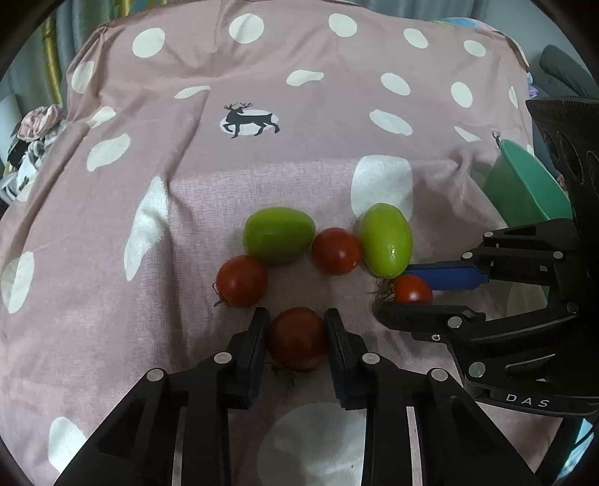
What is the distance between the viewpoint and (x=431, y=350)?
0.394 ft

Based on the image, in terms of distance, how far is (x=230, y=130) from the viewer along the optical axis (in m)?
0.217

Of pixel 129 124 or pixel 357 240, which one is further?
pixel 129 124

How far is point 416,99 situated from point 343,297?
45.5cm

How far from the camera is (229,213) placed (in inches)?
5.73

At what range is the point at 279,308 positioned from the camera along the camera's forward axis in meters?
0.129

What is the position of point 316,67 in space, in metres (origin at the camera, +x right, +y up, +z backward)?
(0.034, 0.353, -0.326)

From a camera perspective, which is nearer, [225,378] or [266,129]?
[225,378]

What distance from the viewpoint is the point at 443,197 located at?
17.9cm

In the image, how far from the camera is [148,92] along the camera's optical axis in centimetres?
27.3

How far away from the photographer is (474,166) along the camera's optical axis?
0.724 feet

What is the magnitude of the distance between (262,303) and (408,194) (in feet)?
0.497

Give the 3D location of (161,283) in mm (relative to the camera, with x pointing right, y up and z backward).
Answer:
(-69, -14, -102)

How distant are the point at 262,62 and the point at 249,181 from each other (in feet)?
1.166

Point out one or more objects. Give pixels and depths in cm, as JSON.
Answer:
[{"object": "spotted cloth", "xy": [187, 194], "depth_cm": 13.7}, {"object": "dark red tomato", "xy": [297, 337], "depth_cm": 9.8}]

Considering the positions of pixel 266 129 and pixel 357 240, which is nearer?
pixel 357 240

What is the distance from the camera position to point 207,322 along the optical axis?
0.384 ft
